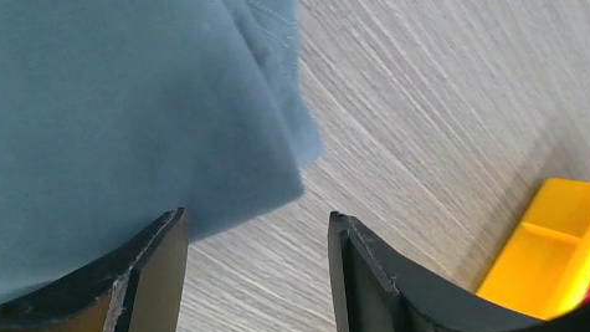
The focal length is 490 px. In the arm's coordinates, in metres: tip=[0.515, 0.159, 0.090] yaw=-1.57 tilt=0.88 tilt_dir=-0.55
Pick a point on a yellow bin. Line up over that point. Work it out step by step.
Yellow bin: pixel (544, 271)
Where the gripper would land: (181, 191)
Error right in the picture ≈ 0.228 m
Error up in the picture ≈ -0.069 m
Picture right, in the arm's axes = (cos(yaw), sin(yaw)) = (cos(-1.57), sin(-1.57)) = (0.001, -1.000)
Picture up, in the arm's axes = (-sin(yaw), cos(yaw)) = (1.000, 0.001)
Move = error right × picture right + error up × picture up = 0.228 × (0.001, -1.000) + (-0.069) × (1.000, 0.001) = (-0.069, -0.228) m
Goal = tip + move = (0.515, 0.159) + (-0.069, -0.228) = (0.446, -0.069) m
Distance to move = √((-0.069)² + (-0.228)²) = 0.238 m
Lined up already (within 0.02 m)? 0.238 ≥ 0.02, so no
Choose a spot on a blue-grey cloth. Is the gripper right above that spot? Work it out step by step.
Blue-grey cloth: pixel (83, 39)
Where the gripper would land: (181, 191)
Error right in the picture ≈ -0.037 m
Error up in the picture ≈ 0.059 m
Picture right, in the arm's axes = (cos(yaw), sin(yaw)) = (cos(-1.57), sin(-1.57)) = (0.001, -1.000)
Picture up, in the arm's axes = (-sin(yaw), cos(yaw)) = (1.000, 0.001)
Move = error right × picture right + error up × picture up = -0.037 × (0.001, -1.000) + 0.059 × (1.000, 0.001) = (0.059, 0.037) m
Goal = tip + move = (0.515, 0.159) + (0.059, 0.037) = (0.574, 0.196) m
Distance to move = √(0.059² + 0.037²) = 0.070 m
Lined up (within 0.02 m)? 0.070 ≥ 0.02, so no
